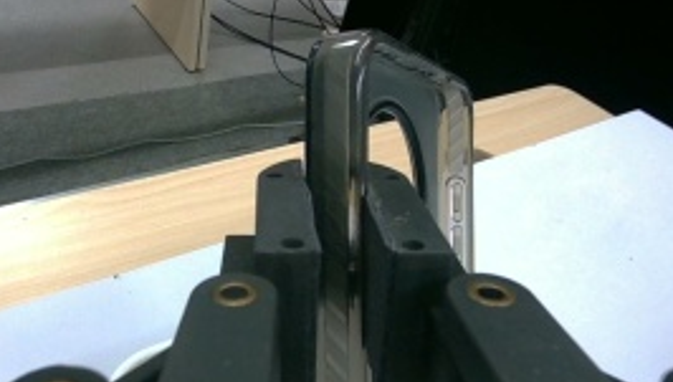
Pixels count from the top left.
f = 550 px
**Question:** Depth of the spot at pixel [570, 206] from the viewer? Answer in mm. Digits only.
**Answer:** 475

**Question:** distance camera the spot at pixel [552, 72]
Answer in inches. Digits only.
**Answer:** 51.0

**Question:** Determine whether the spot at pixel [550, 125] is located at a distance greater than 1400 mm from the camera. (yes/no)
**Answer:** No.

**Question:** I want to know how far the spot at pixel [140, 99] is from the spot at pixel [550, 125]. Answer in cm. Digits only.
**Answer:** 129.1

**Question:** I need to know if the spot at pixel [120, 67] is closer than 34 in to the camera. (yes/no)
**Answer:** No.

